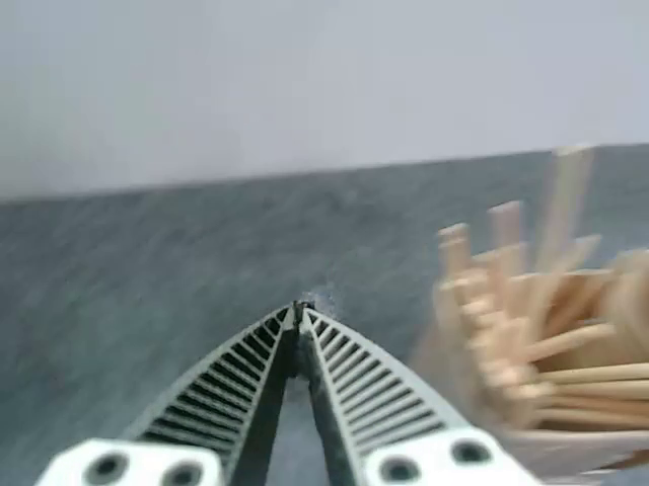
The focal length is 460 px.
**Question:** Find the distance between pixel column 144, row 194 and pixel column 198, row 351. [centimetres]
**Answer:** ~18.2 centimetres

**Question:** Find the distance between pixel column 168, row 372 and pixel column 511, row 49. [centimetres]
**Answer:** ~39.6 centimetres

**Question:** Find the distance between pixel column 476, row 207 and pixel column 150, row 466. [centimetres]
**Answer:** ~43.0 centimetres

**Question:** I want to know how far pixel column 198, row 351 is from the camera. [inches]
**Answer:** 13.7 inches or so.

